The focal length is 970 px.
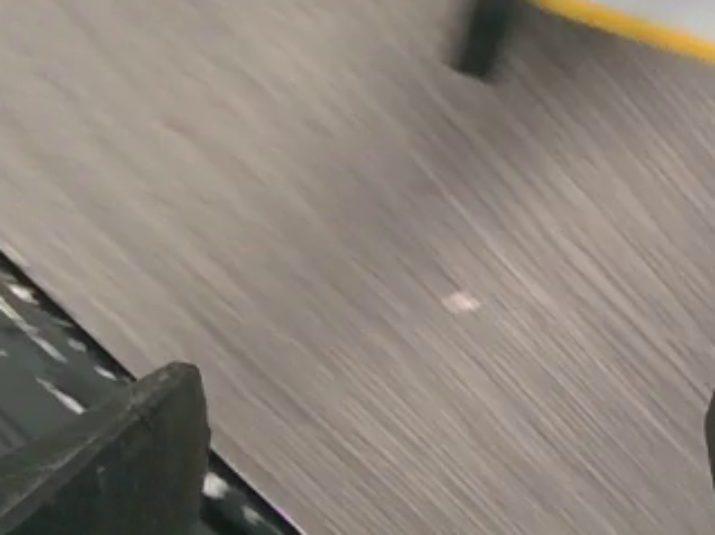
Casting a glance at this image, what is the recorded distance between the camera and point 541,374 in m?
0.281

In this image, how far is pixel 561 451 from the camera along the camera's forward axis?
290mm

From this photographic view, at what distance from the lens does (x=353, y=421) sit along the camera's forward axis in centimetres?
30.1

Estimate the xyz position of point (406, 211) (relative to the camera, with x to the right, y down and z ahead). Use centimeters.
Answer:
(1.5, -1.5, 27.0)

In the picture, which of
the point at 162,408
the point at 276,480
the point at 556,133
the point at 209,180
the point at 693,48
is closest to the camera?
the point at 162,408

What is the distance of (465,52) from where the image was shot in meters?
0.219

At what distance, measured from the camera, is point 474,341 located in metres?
0.282

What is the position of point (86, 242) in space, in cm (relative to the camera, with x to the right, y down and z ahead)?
(-7.8, -0.7, 29.5)

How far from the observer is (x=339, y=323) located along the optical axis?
11.34 inches

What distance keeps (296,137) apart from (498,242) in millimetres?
62

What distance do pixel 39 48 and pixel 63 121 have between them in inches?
0.82

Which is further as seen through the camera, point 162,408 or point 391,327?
point 391,327

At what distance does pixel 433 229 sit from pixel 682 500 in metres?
0.115

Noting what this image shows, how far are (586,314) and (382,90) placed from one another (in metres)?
0.085

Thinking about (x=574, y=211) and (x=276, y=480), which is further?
(x=276, y=480)

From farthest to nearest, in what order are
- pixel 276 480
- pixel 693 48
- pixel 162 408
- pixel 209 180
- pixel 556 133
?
pixel 276 480 > pixel 209 180 > pixel 556 133 > pixel 693 48 > pixel 162 408

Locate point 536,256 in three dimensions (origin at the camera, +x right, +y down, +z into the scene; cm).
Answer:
(5.1, -0.3, 26.8)

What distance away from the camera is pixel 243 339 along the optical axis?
0.297 m

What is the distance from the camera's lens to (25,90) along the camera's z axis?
28.0 centimetres

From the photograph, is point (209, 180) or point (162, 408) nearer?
point (162, 408)

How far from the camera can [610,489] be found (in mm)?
292

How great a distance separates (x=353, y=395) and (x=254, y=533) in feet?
0.213

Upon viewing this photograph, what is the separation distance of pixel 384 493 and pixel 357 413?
1.18 inches
